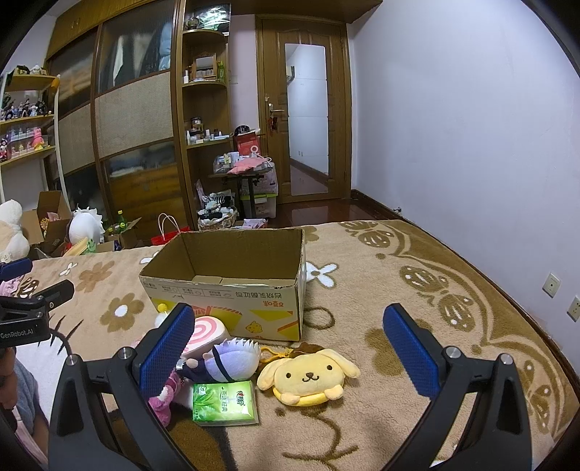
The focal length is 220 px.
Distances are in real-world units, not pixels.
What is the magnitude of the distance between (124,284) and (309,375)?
485 millimetres

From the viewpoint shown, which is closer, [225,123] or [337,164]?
[225,123]

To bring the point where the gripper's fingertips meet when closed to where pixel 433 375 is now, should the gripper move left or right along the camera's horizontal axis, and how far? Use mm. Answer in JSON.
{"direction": "right", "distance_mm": 49}

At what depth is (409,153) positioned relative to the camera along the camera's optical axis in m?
1.400

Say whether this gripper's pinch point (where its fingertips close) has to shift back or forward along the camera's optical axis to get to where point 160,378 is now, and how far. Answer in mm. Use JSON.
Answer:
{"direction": "back", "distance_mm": 67}

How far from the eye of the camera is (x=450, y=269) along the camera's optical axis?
1.414ft

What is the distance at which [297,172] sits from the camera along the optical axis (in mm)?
2205

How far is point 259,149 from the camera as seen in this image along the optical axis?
6.368ft

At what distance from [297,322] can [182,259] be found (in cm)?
26.8

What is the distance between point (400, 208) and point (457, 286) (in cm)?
141.9

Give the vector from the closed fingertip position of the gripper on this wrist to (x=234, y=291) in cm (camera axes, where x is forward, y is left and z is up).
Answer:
(13.4, 6.9, -2.5)

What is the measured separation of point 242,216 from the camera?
70.02 inches

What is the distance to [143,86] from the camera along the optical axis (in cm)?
98.7

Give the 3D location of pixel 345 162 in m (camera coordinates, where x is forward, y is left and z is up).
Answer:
(2.193, -0.584, 0.819)

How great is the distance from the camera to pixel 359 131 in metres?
1.999

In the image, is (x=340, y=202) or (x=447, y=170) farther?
(x=340, y=202)

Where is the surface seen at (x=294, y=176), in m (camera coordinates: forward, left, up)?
(2.216, -0.045, 0.649)

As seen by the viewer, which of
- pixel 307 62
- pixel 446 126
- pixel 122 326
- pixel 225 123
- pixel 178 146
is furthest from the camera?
pixel 307 62

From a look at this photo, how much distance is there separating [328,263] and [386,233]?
0.780 feet

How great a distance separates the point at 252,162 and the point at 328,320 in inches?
46.39

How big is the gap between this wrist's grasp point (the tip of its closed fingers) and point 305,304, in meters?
0.252

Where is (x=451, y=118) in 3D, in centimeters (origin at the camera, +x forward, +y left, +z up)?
(92.2, -96.3, 72.5)

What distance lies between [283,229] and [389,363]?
10.61 inches

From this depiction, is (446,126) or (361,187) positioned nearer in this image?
(446,126)

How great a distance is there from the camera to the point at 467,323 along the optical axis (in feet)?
0.922

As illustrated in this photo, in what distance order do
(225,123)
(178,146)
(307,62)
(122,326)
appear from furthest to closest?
(307,62) > (225,123) > (178,146) > (122,326)

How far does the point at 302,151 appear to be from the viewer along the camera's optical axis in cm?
211.2
